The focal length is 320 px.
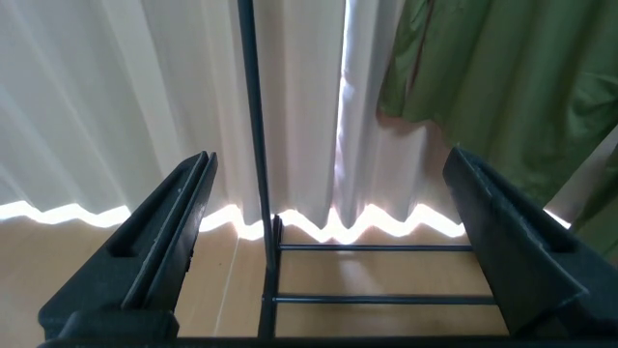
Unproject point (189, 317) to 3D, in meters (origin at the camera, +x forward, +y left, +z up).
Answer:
(0.830, 0.305, -0.377)

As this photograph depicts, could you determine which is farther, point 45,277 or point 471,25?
point 45,277

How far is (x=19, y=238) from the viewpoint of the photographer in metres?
1.038

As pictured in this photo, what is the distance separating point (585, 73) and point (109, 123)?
0.955 metres

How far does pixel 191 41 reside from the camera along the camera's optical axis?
676 millimetres

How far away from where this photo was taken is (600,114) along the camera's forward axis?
42.4 centimetres

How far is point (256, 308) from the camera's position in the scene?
2.761ft

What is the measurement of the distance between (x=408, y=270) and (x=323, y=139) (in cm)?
45.4

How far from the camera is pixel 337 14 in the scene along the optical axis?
0.618 m

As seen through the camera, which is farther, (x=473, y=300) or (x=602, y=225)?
(x=473, y=300)

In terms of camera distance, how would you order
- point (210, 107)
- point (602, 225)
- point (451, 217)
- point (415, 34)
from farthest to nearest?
point (451, 217)
point (210, 107)
point (415, 34)
point (602, 225)

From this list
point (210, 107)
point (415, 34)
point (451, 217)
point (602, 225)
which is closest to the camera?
point (602, 225)

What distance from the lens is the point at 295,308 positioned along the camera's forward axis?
84.0cm

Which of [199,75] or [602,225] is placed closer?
[602,225]

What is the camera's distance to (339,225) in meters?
1.010

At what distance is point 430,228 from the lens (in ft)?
3.352

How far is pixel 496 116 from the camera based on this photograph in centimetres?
55.4

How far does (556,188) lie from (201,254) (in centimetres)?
89.2

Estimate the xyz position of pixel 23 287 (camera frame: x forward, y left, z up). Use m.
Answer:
(0.906, 0.806, -0.326)

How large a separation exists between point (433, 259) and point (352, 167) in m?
0.381

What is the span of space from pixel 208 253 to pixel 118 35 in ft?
2.055

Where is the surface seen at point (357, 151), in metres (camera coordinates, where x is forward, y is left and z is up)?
(0.819, -0.131, 0.057)

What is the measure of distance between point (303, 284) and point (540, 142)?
0.652 m
